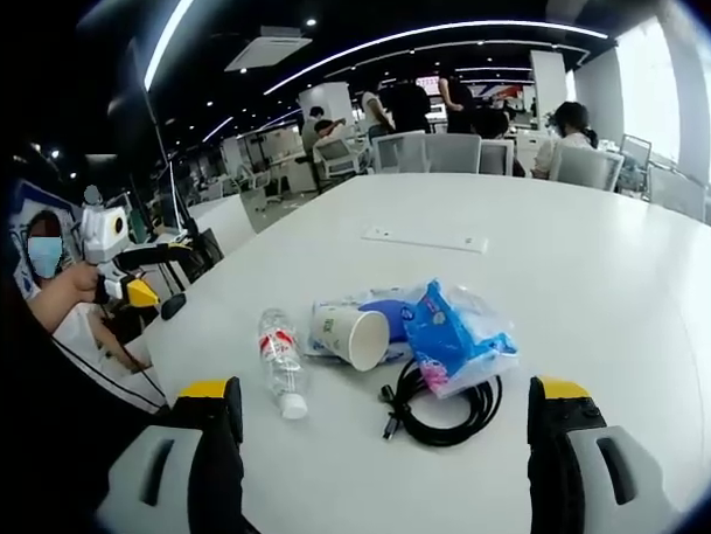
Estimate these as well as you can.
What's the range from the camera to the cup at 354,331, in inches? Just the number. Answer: 10.3
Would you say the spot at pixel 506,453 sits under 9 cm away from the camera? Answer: No.
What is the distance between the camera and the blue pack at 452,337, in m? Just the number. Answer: 0.228
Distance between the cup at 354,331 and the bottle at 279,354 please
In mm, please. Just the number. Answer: 113
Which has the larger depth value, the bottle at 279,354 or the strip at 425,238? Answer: strip
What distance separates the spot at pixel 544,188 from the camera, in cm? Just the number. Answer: 67.4
